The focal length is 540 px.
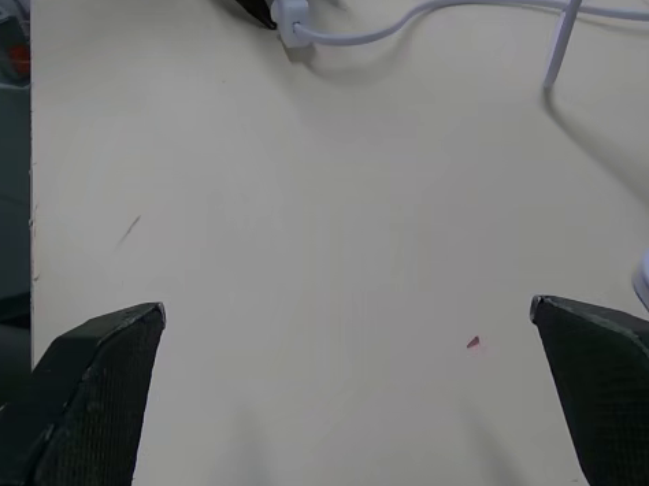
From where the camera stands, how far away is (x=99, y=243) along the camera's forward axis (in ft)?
0.767

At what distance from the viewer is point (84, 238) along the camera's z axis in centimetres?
23.5

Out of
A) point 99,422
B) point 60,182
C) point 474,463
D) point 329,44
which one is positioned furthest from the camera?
point 329,44

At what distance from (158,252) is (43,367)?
169mm

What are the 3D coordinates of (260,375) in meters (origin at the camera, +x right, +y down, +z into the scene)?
(-0.024, 0.050, 0.198)

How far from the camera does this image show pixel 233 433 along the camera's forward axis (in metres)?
0.184

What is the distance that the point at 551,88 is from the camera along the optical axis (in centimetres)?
30.0

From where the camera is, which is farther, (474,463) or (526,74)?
(526,74)

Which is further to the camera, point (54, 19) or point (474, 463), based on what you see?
point (54, 19)

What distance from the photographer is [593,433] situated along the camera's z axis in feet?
0.269

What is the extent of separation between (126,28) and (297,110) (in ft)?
0.420

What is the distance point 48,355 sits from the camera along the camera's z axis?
2.75 inches

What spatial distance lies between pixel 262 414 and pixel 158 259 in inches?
3.30

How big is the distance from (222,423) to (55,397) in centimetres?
13.3

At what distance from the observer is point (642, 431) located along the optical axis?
2.80 inches

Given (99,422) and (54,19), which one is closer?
(99,422)

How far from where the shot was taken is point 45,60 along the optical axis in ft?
1.005

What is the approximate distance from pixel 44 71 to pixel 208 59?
0.306ft

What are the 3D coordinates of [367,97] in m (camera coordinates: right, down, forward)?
(0.023, -0.077, 0.294)

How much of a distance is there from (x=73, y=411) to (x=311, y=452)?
135 mm

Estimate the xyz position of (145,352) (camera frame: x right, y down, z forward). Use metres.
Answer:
(-0.031, 0.019, 0.090)

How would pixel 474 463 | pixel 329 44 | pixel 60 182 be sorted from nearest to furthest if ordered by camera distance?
pixel 474 463, pixel 60 182, pixel 329 44

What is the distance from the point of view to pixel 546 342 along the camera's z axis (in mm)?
100
